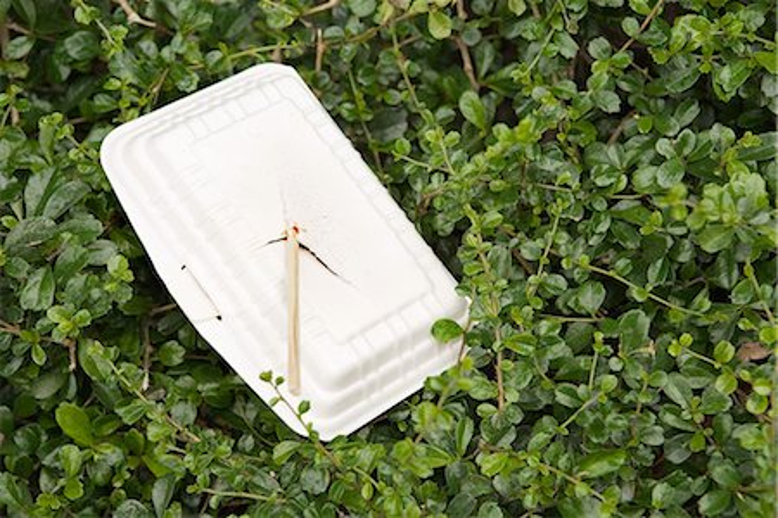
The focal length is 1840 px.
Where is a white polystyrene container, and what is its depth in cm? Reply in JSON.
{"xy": [246, 206], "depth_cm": 90.8}
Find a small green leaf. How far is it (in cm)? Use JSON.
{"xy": [600, 463], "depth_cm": 86.9}
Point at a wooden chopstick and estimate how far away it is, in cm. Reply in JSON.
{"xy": [293, 309], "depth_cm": 88.6}
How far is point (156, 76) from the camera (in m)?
0.98
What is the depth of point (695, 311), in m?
0.91
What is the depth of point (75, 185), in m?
0.94
